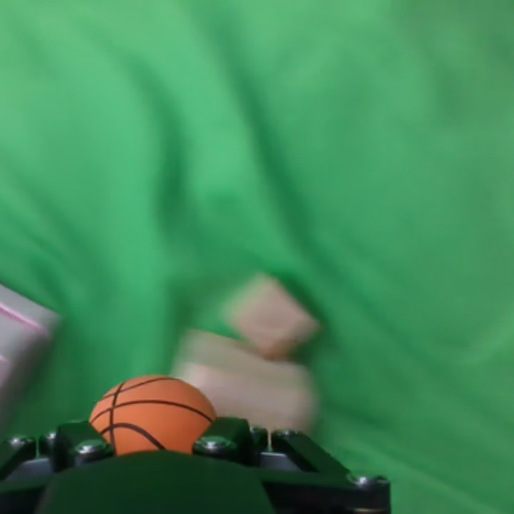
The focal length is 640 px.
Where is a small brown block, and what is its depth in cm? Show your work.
Pixel: (266, 314)
Edge pixels: (250, 340), (291, 299)
Apparent size = sqrt((291 - 250)^2 + (340 - 299)^2) = 58 px
Physical size: about 3.0 cm
Distance from the camera = focal length * physical size / apparent size = 640 * 3.0 / 58 = 33.1 cm
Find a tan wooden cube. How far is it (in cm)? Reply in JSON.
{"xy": [260, 390], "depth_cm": 30.6}
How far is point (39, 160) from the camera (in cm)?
35.5
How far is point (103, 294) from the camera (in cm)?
36.3
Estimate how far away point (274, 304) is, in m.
0.330
